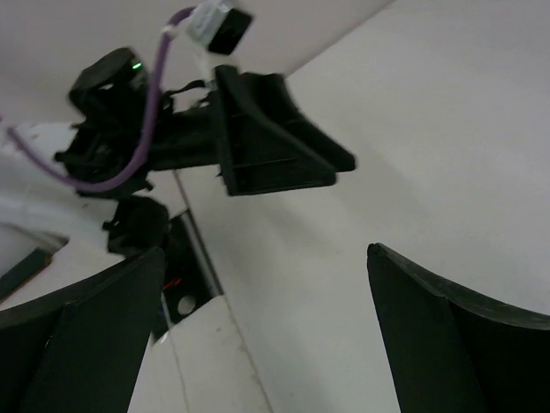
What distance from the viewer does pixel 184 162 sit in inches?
13.41

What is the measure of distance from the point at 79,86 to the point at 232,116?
5.50 inches

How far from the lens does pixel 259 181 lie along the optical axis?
28.9 centimetres

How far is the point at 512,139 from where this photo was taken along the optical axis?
44.3cm

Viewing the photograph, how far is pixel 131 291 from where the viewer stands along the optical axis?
0.116 metres

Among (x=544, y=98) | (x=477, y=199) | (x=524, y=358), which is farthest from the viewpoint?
(x=544, y=98)

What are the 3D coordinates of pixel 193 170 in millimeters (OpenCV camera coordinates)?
(-165, -72, 713)

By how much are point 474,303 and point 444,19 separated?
0.720 metres

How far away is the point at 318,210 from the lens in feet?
1.690

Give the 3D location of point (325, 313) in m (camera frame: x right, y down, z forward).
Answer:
(0.061, 0.130, 0.424)

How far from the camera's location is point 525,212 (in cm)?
38.7

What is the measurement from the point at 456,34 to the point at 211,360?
0.656 metres

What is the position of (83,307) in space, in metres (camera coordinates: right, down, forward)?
(-0.048, 0.026, 0.089)

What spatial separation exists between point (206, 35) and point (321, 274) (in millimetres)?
308

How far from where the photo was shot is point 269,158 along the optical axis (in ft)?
0.915

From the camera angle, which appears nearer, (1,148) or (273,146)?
(273,146)

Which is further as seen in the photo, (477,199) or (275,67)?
(275,67)

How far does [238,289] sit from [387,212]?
0.232 meters

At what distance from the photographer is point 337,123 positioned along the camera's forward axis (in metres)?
0.603

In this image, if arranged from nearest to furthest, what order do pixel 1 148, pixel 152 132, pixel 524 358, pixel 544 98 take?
pixel 524 358, pixel 152 132, pixel 1 148, pixel 544 98

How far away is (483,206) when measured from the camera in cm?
41.2

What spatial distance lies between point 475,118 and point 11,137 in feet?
1.868

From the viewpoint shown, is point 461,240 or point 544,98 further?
point 544,98
